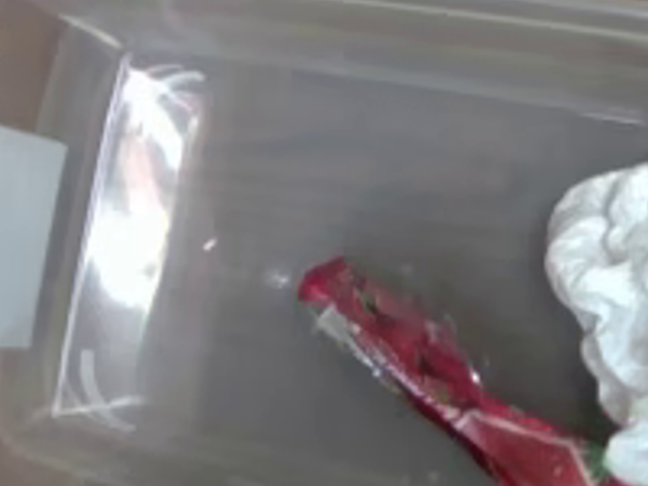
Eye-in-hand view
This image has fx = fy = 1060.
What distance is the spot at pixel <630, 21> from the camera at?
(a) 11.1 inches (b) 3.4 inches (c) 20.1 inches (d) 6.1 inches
a
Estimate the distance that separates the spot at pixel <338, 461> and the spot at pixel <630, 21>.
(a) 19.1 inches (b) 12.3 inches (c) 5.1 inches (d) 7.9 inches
d
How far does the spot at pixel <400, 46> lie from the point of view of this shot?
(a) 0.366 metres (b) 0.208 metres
a
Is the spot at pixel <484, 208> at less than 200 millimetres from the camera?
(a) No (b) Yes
a
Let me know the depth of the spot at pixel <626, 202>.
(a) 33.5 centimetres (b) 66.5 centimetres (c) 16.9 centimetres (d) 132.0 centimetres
a
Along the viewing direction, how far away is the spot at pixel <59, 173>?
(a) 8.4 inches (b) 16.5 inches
b
